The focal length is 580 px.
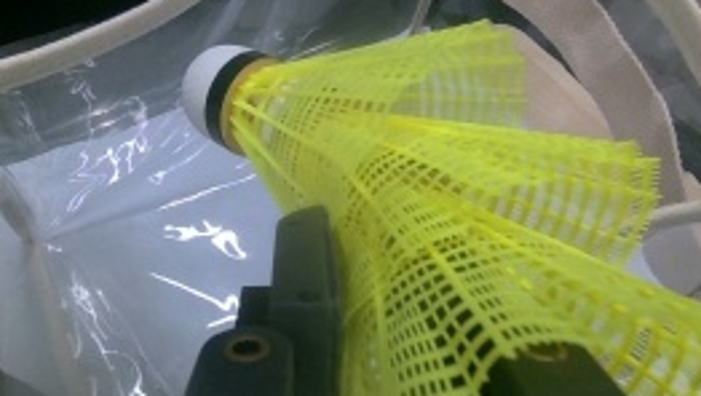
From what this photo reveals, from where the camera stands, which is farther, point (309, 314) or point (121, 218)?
point (121, 218)

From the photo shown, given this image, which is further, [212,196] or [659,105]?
[212,196]

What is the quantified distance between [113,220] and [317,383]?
0.982 feet

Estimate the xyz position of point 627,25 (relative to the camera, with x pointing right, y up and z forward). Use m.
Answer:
(0.099, 0.062, 0.219)

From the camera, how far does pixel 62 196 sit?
347 mm

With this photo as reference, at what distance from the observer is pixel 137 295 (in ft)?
1.035

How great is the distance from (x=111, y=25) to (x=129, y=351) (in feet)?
0.631

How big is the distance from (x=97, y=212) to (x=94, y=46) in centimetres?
20.7

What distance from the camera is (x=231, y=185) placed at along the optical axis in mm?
369

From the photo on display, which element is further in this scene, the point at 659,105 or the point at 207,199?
the point at 207,199

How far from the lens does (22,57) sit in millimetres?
149

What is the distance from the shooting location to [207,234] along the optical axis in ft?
1.136

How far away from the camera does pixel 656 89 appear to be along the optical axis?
212 millimetres

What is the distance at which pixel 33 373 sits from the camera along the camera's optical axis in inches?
11.09

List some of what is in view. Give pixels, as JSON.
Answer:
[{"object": "yellow mesh shuttlecock", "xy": [437, 167]}]

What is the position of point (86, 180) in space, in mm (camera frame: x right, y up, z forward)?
(-167, 11, 357)

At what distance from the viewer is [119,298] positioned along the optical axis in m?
0.313

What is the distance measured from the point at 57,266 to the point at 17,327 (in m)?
0.040
